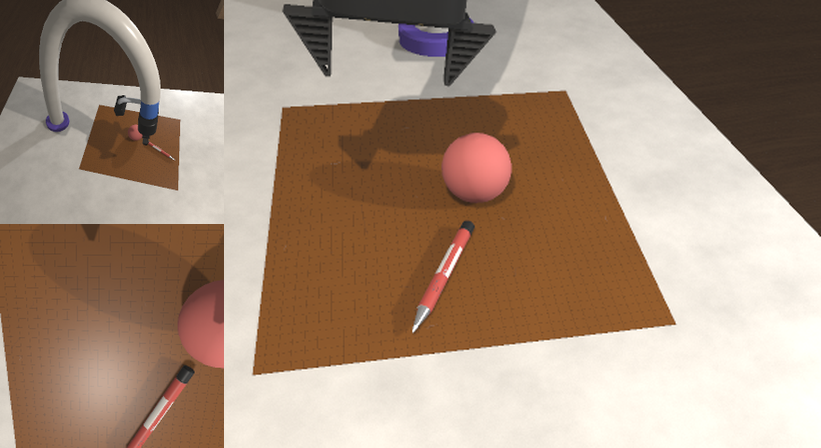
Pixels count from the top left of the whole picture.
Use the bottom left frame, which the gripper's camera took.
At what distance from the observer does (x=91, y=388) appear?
26.3cm

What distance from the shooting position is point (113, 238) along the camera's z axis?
223 millimetres

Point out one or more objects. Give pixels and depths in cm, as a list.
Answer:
- pen (157, 413): 25.3 cm

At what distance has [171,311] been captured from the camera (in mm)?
236

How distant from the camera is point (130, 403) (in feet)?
0.866

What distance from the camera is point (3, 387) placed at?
0.886 feet
